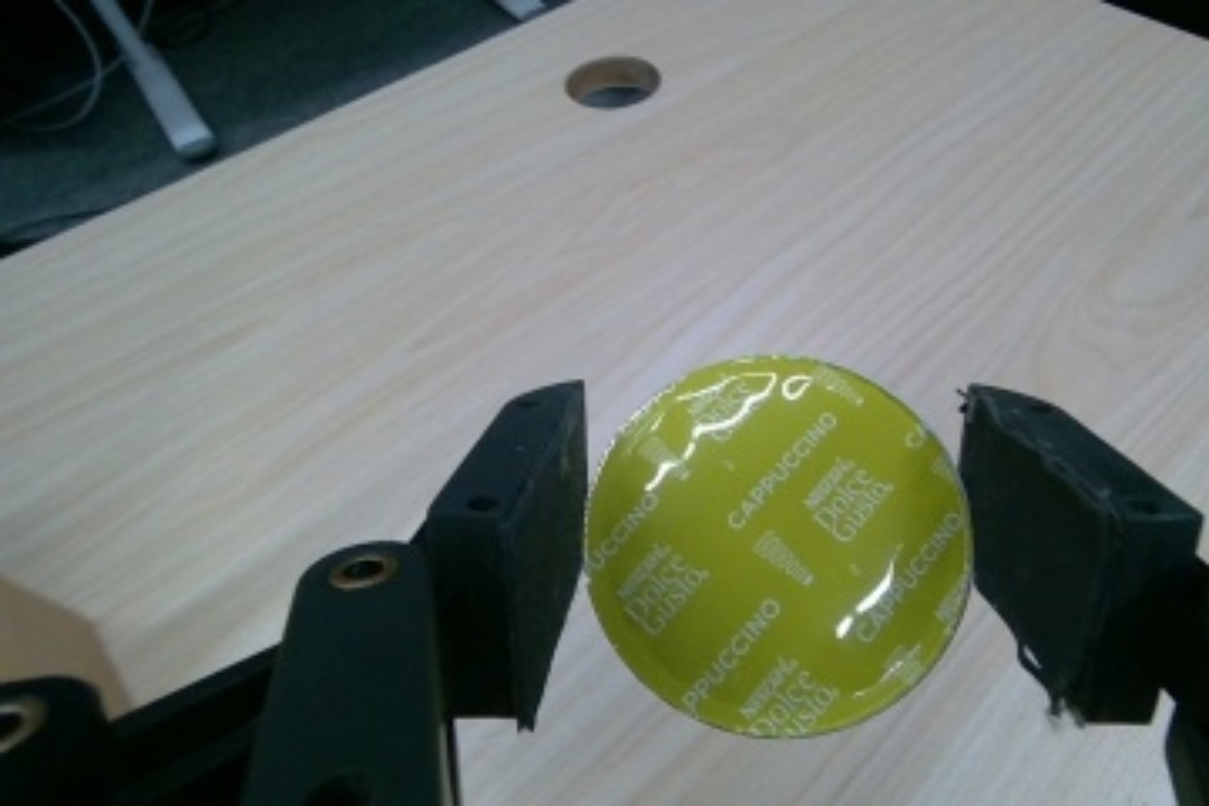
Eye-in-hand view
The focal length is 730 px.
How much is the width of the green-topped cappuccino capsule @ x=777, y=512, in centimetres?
about 4.5 cm
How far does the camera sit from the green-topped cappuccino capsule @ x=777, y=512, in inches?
about 3.4 in
